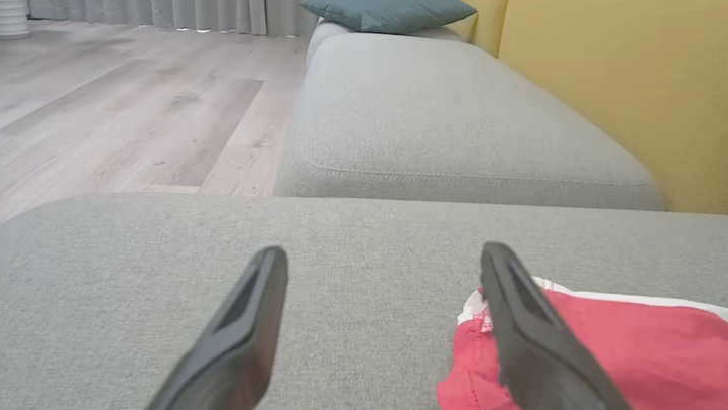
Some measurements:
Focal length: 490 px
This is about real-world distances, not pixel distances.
The point at column 308, row 266 to the point at column 646, row 94, how far? 0.72 metres
The point at column 727, row 12 or the point at column 308, row 266, which one's closer? The point at column 308, row 266
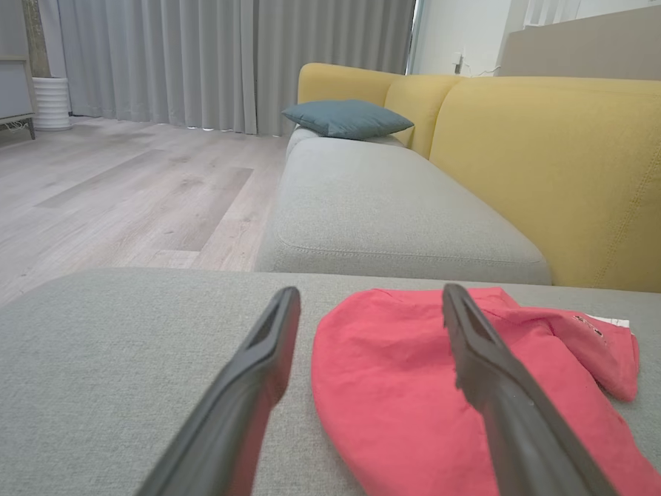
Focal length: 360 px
The point at column 530, row 73 to the point at column 542, row 272, how far? 1.13 metres
The point at column 491, row 64 or the point at column 530, row 73, which one's closer? The point at column 530, row 73
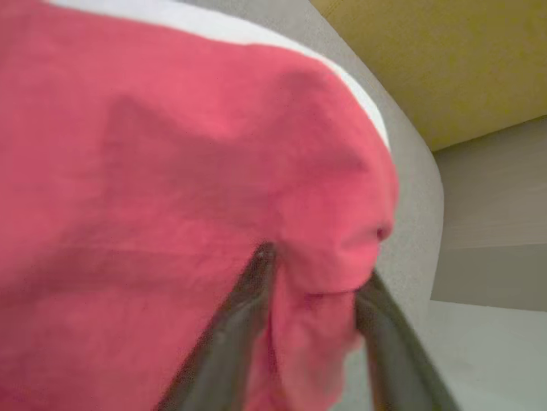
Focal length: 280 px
The point at column 531, row 288 to the point at column 477, row 52, how far? 0.30 metres
The point at column 484, row 64 or the point at column 491, row 132, which one's closer? The point at column 484, row 64
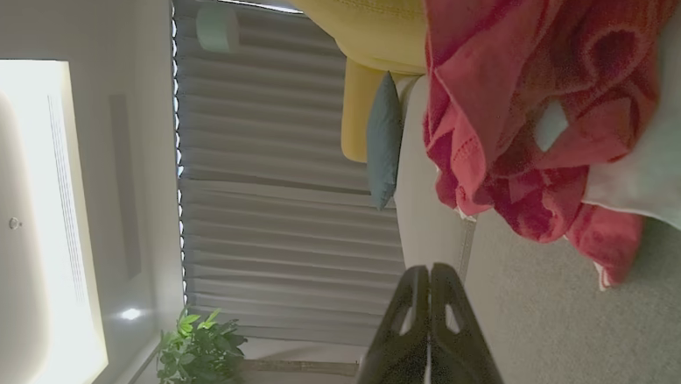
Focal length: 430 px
The point at column 270, row 66 to the point at column 144, row 359, how far? 2.83 metres
The point at column 78, row 251 or the point at column 110, row 239, which one's closer? The point at column 78, row 251
